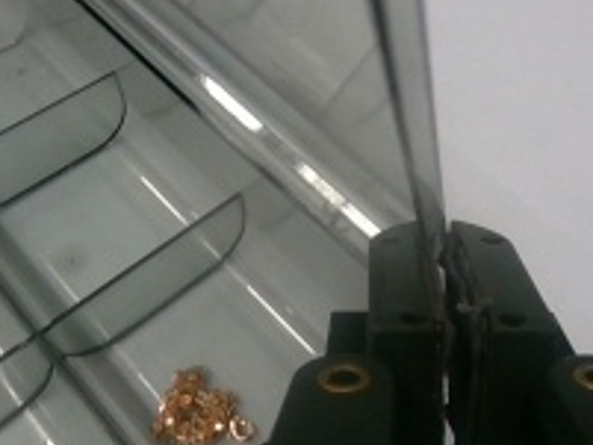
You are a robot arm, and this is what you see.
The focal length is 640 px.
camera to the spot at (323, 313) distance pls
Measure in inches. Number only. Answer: 7.0
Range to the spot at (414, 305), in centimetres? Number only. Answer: 8.1
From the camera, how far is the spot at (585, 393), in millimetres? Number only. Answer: 64
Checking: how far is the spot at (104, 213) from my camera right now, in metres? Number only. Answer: 0.198
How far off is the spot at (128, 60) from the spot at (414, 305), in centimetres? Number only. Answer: 12.7
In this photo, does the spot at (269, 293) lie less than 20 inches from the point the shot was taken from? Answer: Yes
